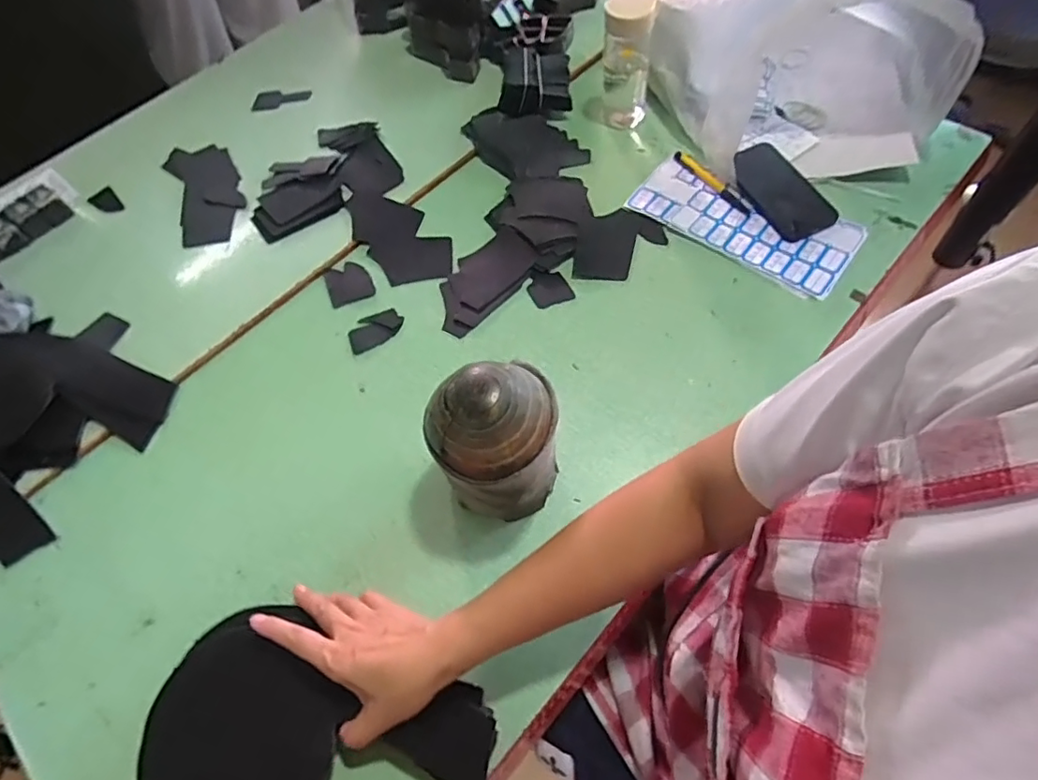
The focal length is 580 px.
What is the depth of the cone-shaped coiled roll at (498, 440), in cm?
50.3
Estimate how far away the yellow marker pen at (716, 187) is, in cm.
73.9
